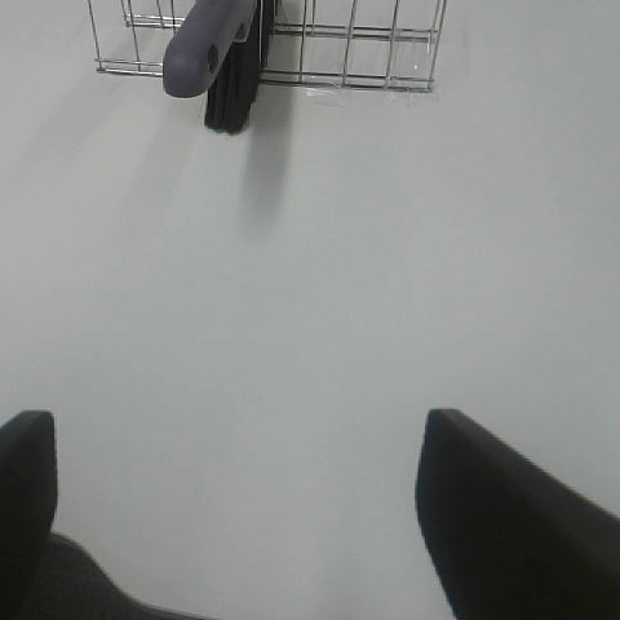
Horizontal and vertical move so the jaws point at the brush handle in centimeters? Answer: Left: 0.7 centimetres; up: 8.2 centimetres.
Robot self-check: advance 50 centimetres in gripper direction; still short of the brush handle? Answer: No.
